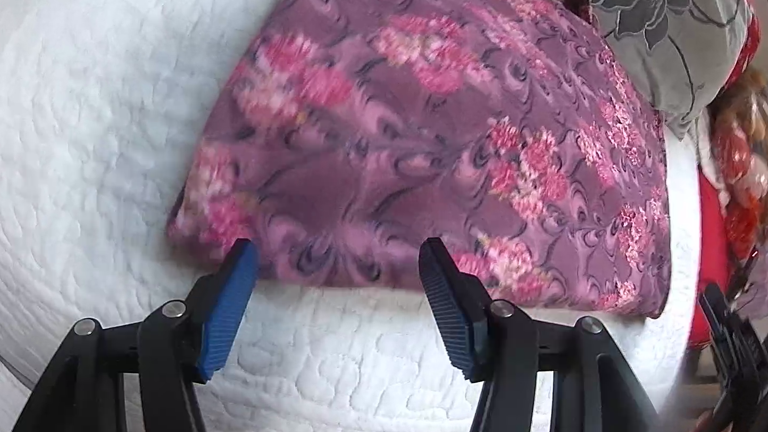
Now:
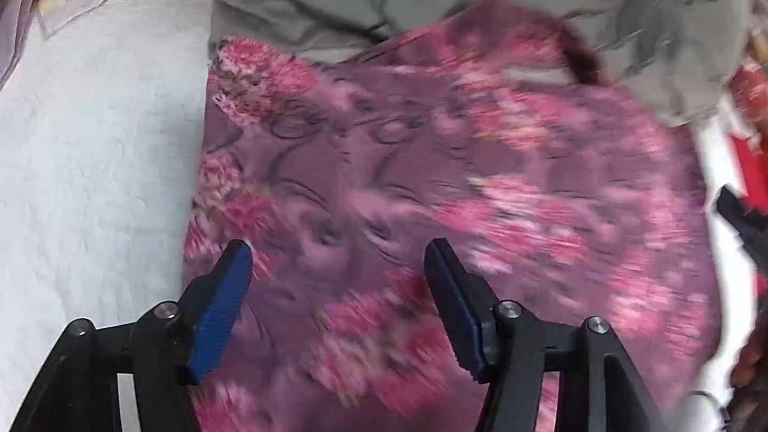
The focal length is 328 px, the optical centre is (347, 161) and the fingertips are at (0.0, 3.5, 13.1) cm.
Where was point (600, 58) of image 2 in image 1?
[591, 9]
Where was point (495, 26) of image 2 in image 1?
out of view
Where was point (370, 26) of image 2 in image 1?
out of view
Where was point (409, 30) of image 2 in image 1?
out of view
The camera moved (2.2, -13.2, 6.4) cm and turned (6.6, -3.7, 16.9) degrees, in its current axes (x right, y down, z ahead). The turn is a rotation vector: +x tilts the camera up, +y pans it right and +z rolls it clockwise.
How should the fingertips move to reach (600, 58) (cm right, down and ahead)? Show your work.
In image 1: (591, 9)
Lens distortion: too large to triangulate
Depth ≈ 20.5 cm
Right of the camera ≈ 21.3 cm
Down from the camera ≈ -8.6 cm
Offset = (right, down, depth) - fingertips = (21.3, -8.6, 20.5) - (0.0, 3.5, 13.1) = (21.3, -12.1, 7.4) cm
Between the fingers? no
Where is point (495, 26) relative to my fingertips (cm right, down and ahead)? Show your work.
In image 1: out of view, so can't triangulate
Depth ≈ 19.1 cm
Right of the camera ≈ 9.9 cm
Down from the camera ≈ -9.0 cm
Offset = (right, down, depth) - fingertips = (9.9, -9.0, 19.1) - (0.0, 3.5, 13.1) = (9.9, -12.5, 6.0) cm
Between the fingers? no
